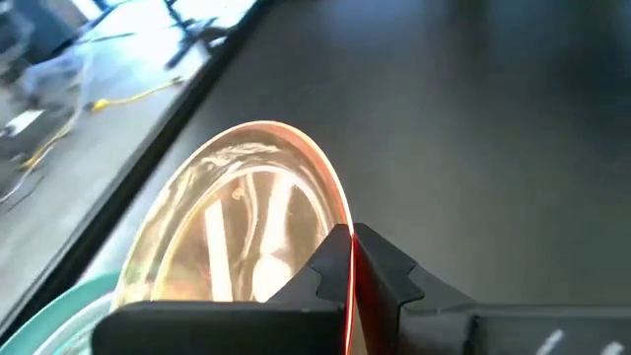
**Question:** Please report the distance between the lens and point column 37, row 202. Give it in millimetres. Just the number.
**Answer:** 2107

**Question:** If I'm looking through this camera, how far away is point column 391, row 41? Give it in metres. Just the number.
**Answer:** 0.430

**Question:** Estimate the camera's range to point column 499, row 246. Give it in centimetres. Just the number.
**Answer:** 23.7

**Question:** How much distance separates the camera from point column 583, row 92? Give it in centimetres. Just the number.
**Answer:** 29.3

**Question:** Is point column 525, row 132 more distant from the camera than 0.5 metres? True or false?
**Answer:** False

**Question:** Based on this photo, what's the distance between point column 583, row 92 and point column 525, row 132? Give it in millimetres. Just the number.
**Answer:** 70

